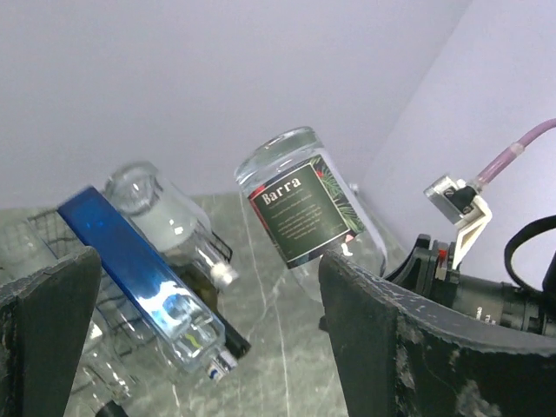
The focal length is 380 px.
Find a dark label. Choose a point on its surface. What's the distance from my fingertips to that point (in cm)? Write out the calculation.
Where the fingertips would meet: pixel (208, 255), depth ≈ 14.9 cm
Dark label: pixel (305, 212), depth ≈ 33.3 cm
Ahead = object depth - fingertip depth = 33.3 - 14.9 = 18.4 cm
Right of the fingertips ≈ 7.8 cm
Down from the fingertips ≈ -1.6 cm
Total distance = sqrt(ahead^2 + right^2 + down^2) = sqrt(18.4^2 + 7.8^2 + (-1.6)^2) = 20.0 cm
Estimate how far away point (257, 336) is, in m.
0.617
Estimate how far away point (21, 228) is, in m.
0.469
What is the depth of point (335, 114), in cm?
83.3
